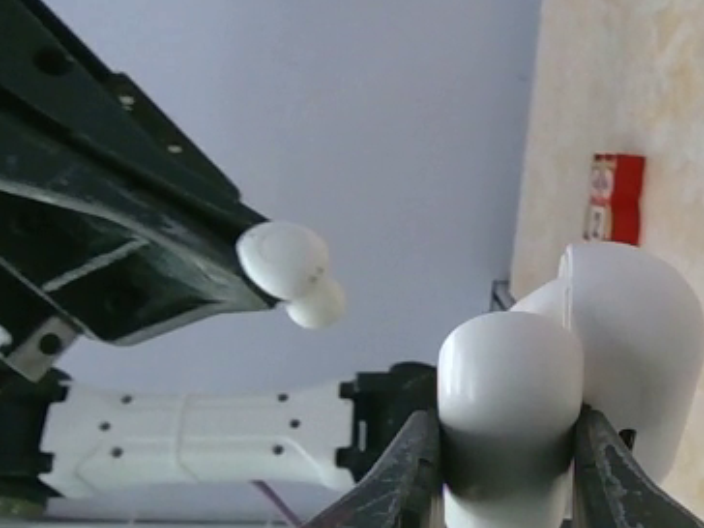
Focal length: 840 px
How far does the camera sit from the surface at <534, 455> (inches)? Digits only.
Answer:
5.0
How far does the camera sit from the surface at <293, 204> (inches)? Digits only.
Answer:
33.7
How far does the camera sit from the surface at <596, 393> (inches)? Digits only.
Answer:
5.3
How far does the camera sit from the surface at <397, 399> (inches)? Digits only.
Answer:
22.0
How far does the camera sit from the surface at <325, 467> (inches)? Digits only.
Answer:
21.5
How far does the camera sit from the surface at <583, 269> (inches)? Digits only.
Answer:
5.3
